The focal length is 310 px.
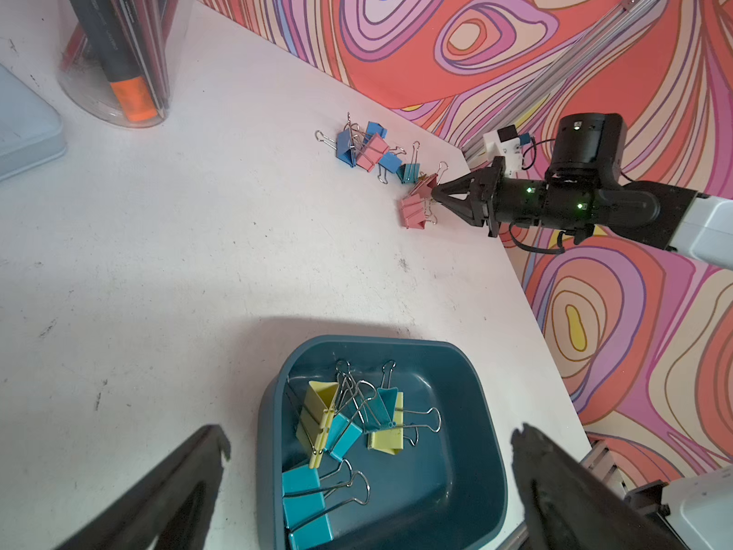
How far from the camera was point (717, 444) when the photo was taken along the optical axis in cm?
51.6

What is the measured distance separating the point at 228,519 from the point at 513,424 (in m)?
0.41

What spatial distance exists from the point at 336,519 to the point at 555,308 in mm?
665

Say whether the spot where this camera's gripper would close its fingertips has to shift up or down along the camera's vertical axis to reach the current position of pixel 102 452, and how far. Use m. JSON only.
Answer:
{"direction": "down", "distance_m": 0.054}

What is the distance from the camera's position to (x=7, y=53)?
25.0 centimetres

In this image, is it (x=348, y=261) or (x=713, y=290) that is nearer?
(x=348, y=261)

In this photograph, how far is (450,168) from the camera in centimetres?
74.6

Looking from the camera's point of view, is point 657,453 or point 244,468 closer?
point 244,468

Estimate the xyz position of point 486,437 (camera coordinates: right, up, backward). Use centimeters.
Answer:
(12.9, -16.3, -33.2)

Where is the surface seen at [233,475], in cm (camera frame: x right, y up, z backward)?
(-9.8, -13.8, -22.7)

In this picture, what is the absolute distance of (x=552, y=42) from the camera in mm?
677

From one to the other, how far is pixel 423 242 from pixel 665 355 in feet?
1.62

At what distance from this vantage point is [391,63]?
0.62 meters

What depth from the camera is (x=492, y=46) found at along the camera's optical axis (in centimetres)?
65.0

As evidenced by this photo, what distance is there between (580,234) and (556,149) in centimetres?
10.6

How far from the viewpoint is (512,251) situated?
0.80 m

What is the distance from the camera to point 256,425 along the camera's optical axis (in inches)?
9.89

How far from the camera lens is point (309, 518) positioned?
0.23m

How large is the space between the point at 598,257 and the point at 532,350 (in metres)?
0.24

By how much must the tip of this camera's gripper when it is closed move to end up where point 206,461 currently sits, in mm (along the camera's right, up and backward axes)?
(-46, -1, 8)

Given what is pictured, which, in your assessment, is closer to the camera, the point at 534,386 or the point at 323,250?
the point at 323,250

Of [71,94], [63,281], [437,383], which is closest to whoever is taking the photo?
[63,281]

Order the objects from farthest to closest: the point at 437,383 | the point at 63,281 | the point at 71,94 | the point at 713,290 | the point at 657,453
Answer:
the point at 657,453, the point at 713,290, the point at 437,383, the point at 71,94, the point at 63,281

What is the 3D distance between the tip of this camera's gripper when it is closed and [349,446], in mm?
199

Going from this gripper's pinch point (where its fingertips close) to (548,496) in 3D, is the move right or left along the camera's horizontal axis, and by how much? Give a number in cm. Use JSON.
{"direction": "right", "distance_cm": 4.6}

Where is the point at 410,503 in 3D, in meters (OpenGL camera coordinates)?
(0.043, -0.209, -0.303)

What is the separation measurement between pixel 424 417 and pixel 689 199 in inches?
13.61
